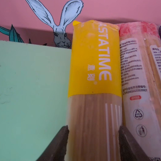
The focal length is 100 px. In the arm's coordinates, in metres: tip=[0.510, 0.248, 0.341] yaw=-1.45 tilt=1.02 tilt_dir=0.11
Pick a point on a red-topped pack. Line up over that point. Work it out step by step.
Red-topped pack: pixel (138, 73)
Where the gripper would land: (91, 131)
Error right in the picture ≈ 0.062 m
Error up in the picture ≈ 0.064 m
Picture right, in the arm's axes = (cos(yaw), sin(yaw)) = (cos(-1.45), sin(-1.45)) = (0.121, -0.993)
Picture up, in the arm's axes = (-sin(yaw), cos(yaw)) = (0.993, 0.121)
Move = error right × picture right + error up × picture up = 0.062 × (0.121, -0.993) + 0.064 × (0.993, 0.121) = (0.071, -0.054) m
New position = tip + move = (0.510, 0.248) + (0.071, -0.054) = (0.581, 0.194) m
Distance to move = √(0.071² + (-0.054)²) = 0.089 m
Lined up before the move (within 0.02 m)? 0.089 ≥ 0.02, so no
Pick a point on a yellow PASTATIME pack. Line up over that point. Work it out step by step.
Yellow PASTATIME pack: pixel (93, 66)
Where the gripper would land: (91, 131)
Error right in the picture ≈ 0.003 m
Error up in the picture ≈ 0.071 m
Picture right, in the arm's axes = (cos(yaw), sin(yaw)) = (cos(-1.45), sin(-1.45)) = (0.121, -0.993)
Picture up, in the arm's axes = (-sin(yaw), cos(yaw)) = (0.993, 0.121)
Move = error right × picture right + error up × picture up = 0.003 × (0.121, -0.993) + 0.071 × (0.993, 0.121) = (0.071, 0.006) m
New position = tip + move = (0.510, 0.248) + (0.071, 0.006) = (0.581, 0.254) m
Distance to move = √(0.071² + 0.006²) = 0.071 m
Lined up before the move (within 0.02 m)? 0.071 ≥ 0.02, so no
